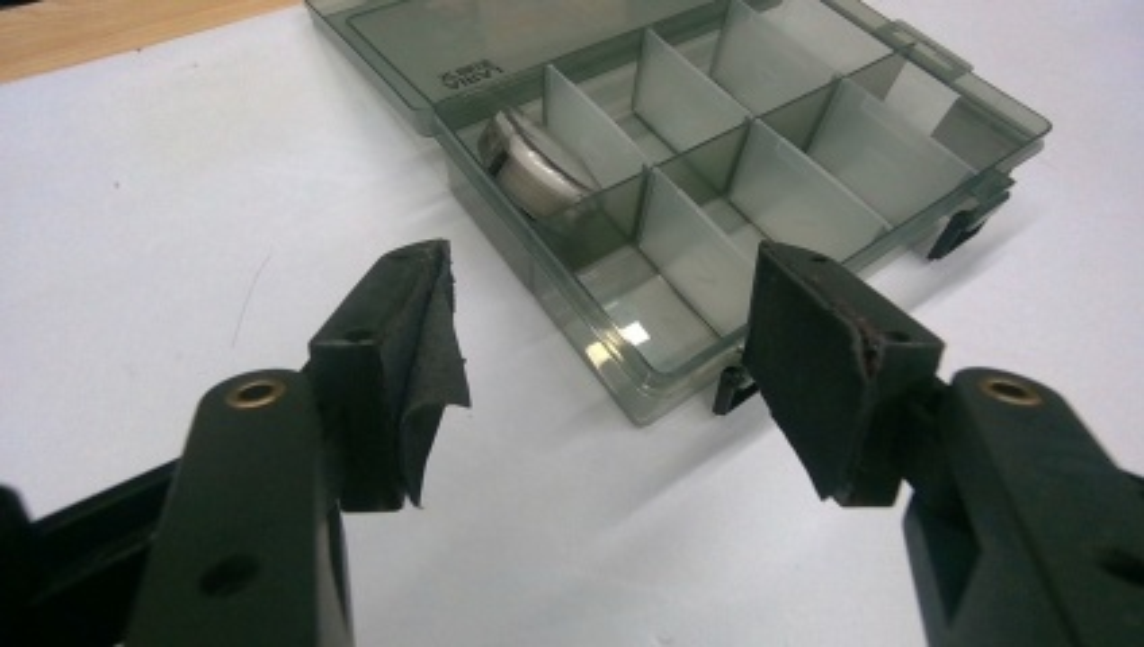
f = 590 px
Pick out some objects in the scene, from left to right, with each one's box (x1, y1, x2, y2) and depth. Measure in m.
- clear plastic compartment box: [308, 0, 1050, 423], 0.236 m
- round silver metal object: [478, 111, 596, 218], 0.187 m

